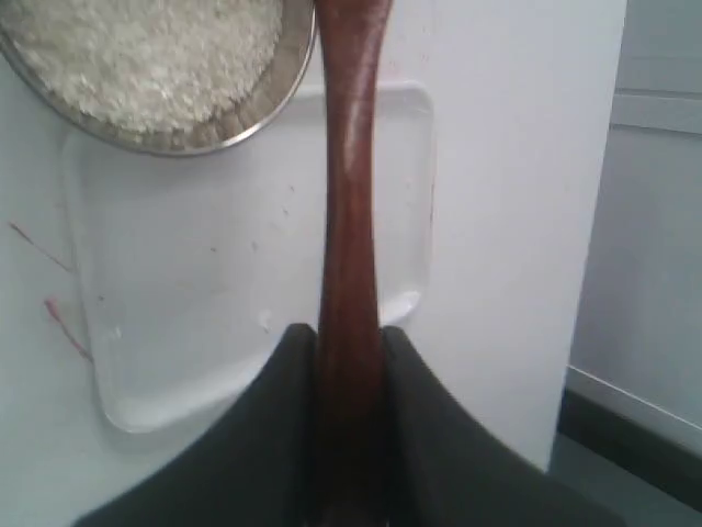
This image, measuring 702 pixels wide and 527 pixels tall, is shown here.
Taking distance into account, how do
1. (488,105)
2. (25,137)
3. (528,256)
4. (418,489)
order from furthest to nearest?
(528,256) > (488,105) > (25,137) > (418,489)

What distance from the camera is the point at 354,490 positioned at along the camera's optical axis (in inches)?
3.65

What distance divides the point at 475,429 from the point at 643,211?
969 millimetres

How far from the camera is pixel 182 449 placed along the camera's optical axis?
1.135ft

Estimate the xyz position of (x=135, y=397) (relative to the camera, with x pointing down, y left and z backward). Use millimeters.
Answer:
(93, 124, -316)

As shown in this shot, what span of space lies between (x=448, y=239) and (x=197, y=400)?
0.252 m

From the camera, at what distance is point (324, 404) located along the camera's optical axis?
0.308 ft

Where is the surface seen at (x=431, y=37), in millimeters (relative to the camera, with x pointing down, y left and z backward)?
(-151, -62, -412)

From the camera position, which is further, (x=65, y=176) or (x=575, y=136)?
(x=575, y=136)

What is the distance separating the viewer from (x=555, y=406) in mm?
716

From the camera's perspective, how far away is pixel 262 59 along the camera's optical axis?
0.273 m

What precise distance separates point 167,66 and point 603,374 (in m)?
1.105

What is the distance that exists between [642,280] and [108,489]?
3.047 feet

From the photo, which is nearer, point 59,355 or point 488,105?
point 59,355

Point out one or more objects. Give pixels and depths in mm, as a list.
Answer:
- reddish-brown wooden spoon (351, 198): 96 mm

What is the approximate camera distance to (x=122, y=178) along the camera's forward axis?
285 millimetres

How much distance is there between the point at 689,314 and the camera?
0.928m

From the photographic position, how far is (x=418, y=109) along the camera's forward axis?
419 millimetres
